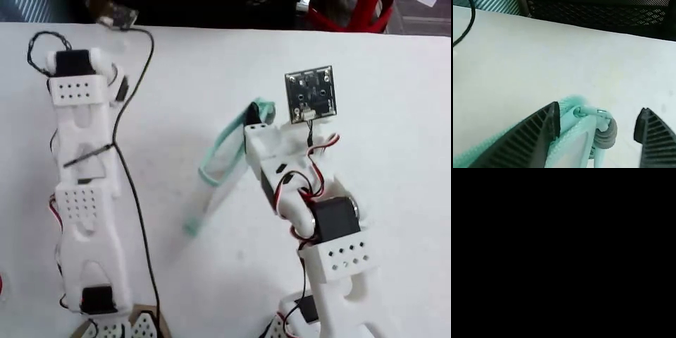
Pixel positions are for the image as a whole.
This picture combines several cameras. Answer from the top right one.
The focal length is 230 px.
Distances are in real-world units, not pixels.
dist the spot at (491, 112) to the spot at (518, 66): 3 inches.
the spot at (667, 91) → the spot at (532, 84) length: 7 inches.
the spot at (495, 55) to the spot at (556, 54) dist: 4 inches.
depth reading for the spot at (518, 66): 14 inches.
